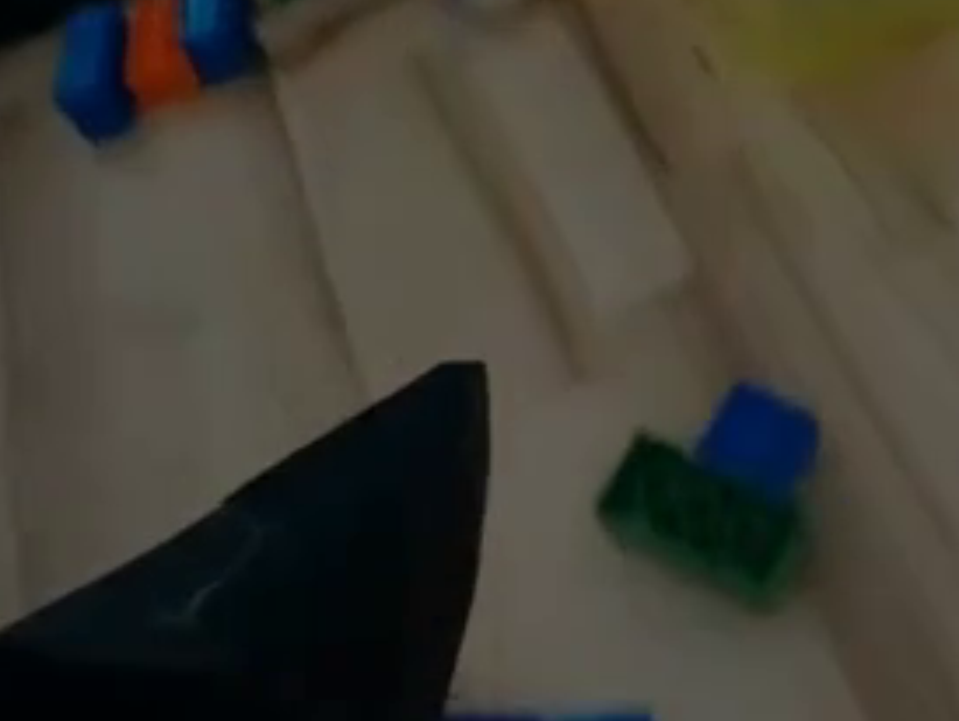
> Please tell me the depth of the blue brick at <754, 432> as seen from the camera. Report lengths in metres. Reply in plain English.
In camera coordinates, the blue brick at <754, 432> has a depth of 0.38 metres.
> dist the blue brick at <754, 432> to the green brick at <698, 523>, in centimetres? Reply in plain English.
From the blue brick at <754, 432> to the green brick at <698, 523> it is 4 centimetres.
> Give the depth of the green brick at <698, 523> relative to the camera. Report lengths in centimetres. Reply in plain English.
The green brick at <698, 523> lies at roughly 36 centimetres from the camera.
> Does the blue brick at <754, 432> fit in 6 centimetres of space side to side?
yes
